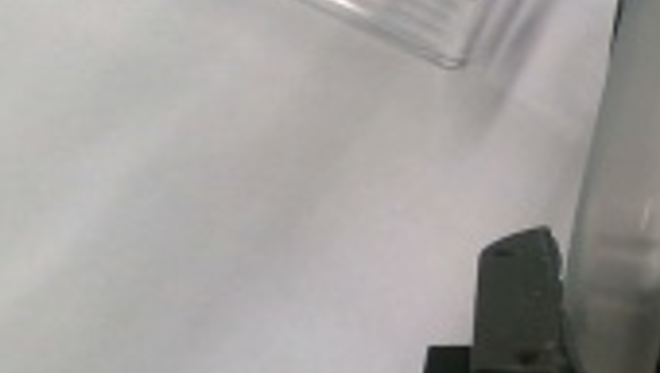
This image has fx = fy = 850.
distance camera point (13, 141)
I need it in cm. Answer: 28.0 cm
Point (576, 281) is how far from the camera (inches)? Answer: 3.1 in
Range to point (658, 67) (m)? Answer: 0.087 m
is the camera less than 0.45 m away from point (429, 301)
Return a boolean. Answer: true
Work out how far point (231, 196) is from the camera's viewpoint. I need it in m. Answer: 0.281 m
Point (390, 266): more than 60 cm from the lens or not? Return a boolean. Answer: false
